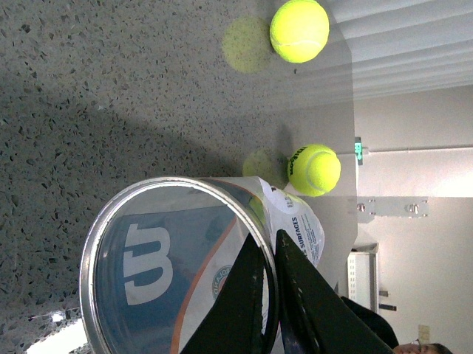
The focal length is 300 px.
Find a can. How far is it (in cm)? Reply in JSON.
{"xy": [165, 241], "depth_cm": 13.9}
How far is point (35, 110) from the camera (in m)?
0.121
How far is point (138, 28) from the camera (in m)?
0.172
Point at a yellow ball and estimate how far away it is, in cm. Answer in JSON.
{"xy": [299, 29], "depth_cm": 31.2}
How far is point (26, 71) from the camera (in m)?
0.119
